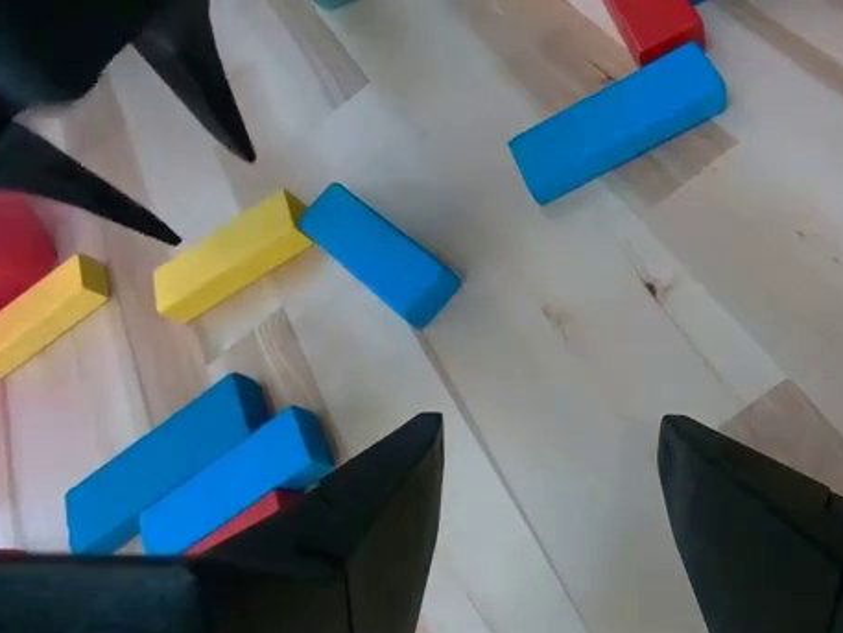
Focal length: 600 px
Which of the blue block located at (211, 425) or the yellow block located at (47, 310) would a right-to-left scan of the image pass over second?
the yellow block

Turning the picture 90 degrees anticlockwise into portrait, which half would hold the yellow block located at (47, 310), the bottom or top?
bottom

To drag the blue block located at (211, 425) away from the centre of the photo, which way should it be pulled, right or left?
left

